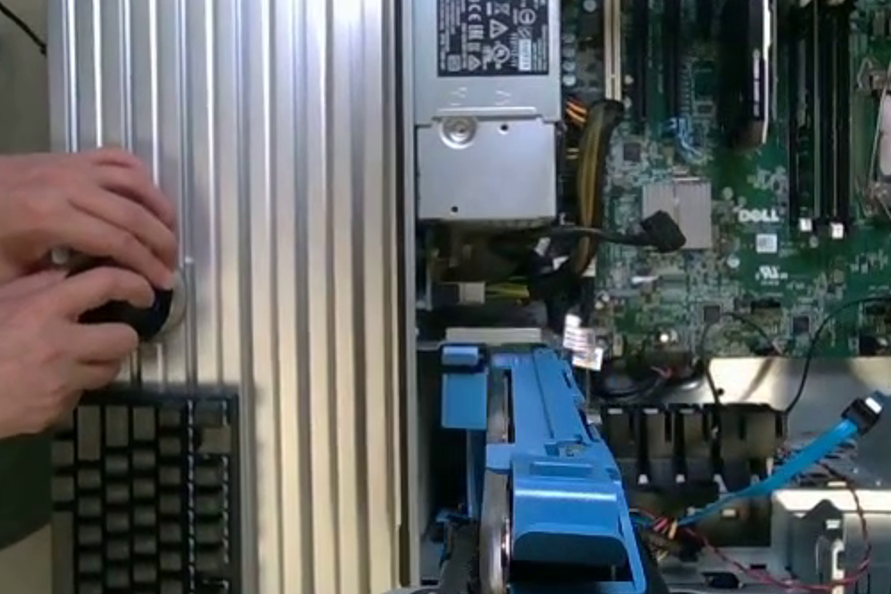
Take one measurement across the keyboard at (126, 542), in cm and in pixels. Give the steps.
Actual size ≈ 12.0 cm
Edge pixels: (56, 544), (236, 540)
Size in the image = sqrt((236 - 56)^2 + (544 - 540)^2) = 180 px
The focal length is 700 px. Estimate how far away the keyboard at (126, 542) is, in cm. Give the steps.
Distance from the camera = focal length * actual size / size in the image = 700 * 12.0 / 180 = 46.7 cm
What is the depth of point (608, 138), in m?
0.383
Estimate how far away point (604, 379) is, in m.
0.470
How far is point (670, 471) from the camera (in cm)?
38.9
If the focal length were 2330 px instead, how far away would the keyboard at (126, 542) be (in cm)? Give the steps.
Distance from the camera = focal length * actual size / size in the image = 2330 * 12.0 / 180 = 155.3 cm
